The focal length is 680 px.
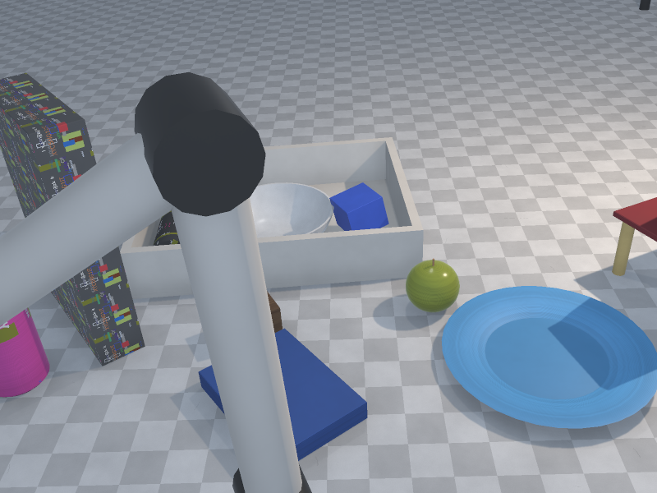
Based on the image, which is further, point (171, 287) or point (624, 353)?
point (171, 287)

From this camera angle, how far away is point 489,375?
758 mm

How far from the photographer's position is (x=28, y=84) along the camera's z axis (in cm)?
77.8

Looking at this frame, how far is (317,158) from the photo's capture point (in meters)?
1.144

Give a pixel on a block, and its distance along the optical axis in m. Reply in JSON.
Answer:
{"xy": [359, 209], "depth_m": 0.950}

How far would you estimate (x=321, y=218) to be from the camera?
40.31 inches

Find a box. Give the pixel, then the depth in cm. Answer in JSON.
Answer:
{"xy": [39, 172], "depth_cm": 67.8}

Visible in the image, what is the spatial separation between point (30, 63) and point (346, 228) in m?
1.306

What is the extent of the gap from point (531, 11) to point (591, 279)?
1372mm

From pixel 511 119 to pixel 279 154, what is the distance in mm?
515

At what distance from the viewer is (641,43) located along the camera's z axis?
1.717 meters

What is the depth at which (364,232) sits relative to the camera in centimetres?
89.6

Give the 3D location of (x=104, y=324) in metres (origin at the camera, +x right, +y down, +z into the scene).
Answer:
(-0.262, 0.092, 0.794)

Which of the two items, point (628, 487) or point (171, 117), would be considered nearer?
point (171, 117)

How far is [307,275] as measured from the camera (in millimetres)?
923

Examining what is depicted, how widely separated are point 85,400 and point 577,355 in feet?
1.856

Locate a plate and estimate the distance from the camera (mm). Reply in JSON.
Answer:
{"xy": [550, 357], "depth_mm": 783}

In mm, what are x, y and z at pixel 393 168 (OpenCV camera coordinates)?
(101, -121, 1054)

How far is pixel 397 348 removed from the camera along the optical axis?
815mm

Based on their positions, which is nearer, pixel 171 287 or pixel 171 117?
pixel 171 117
